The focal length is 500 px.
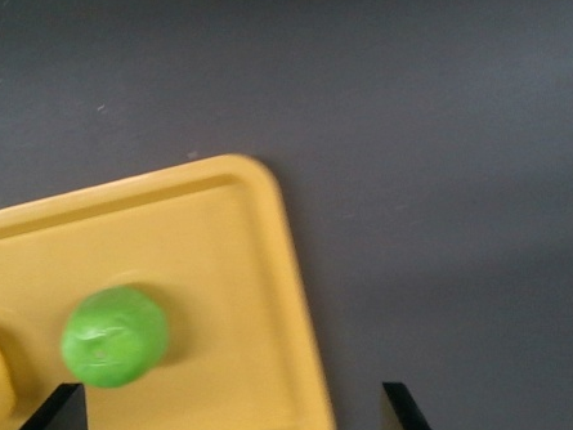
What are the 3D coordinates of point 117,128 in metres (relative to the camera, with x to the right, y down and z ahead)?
(-0.133, -0.069, 0.387)

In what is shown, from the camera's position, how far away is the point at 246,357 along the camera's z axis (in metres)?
0.412

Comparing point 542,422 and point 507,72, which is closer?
point 507,72

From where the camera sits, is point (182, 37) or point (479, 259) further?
point (479, 259)

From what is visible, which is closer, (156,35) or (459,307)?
(156,35)

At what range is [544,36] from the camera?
0.394 m

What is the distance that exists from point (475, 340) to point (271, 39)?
0.969 ft

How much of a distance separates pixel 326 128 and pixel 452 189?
0.112 m

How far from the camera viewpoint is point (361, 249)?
1.338ft

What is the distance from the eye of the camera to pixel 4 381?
378 mm

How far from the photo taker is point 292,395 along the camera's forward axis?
0.417 meters

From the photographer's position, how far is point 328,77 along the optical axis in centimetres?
39.0

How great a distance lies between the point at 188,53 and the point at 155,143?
7.4cm

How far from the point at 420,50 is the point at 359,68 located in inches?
1.89

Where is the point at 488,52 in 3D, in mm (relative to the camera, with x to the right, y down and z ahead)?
(155, -125, 393)

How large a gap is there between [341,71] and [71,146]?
221 millimetres

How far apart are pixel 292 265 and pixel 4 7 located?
300mm

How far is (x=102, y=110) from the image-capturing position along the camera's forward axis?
385 mm

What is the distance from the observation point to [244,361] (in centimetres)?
41.3

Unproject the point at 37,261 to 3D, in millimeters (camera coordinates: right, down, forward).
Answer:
(-204, 39, 396)

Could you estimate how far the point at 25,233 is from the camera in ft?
1.288
